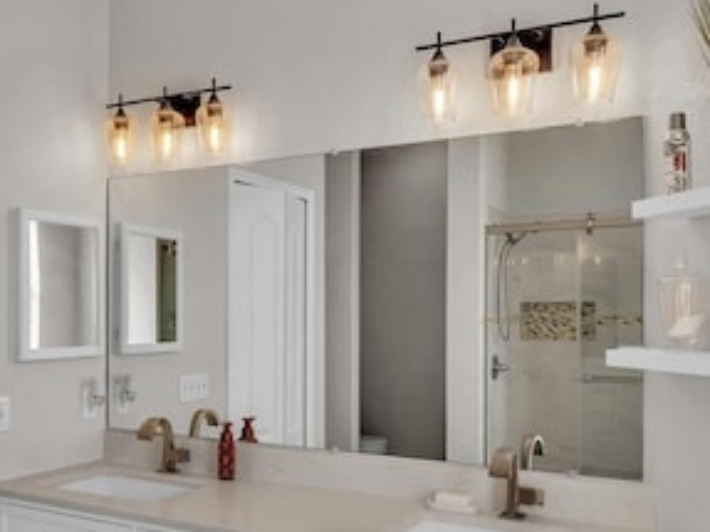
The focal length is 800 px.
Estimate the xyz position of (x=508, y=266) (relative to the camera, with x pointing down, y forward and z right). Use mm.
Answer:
(4, 2330, 425)

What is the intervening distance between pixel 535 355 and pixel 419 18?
107 centimetres

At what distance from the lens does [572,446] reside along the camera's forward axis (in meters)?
2.22

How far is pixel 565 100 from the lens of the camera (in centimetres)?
232

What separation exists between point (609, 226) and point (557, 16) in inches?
23.9

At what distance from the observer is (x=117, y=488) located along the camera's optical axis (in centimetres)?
265

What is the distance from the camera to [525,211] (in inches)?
91.6

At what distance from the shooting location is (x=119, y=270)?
9.49 feet

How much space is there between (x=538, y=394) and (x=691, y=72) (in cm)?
90

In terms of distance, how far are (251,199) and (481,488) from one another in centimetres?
121

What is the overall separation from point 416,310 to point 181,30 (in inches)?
53.1

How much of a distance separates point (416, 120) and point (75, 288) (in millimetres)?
1318

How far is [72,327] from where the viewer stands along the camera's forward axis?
274cm

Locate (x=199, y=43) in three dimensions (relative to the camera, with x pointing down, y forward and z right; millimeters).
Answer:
(-791, 2856, -564)

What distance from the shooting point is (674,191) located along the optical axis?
1964 millimetres

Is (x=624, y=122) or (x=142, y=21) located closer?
(x=624, y=122)

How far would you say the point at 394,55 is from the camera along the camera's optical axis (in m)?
2.54

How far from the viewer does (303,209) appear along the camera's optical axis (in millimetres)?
2650

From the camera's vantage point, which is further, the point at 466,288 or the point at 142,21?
the point at 142,21

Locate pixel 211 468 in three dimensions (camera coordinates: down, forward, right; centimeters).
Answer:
(71, 272, -51)

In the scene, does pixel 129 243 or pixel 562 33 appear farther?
pixel 129 243
